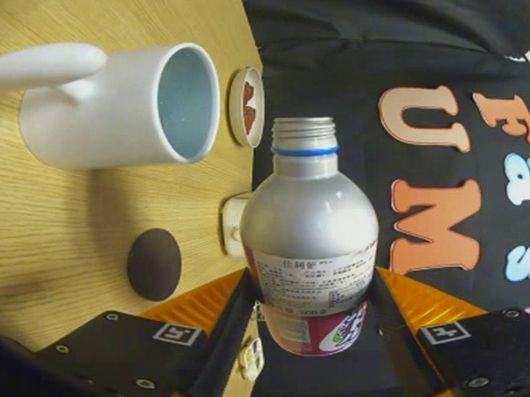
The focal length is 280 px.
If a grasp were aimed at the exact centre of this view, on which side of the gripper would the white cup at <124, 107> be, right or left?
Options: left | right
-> left
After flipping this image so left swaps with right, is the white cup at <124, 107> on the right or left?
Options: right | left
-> right
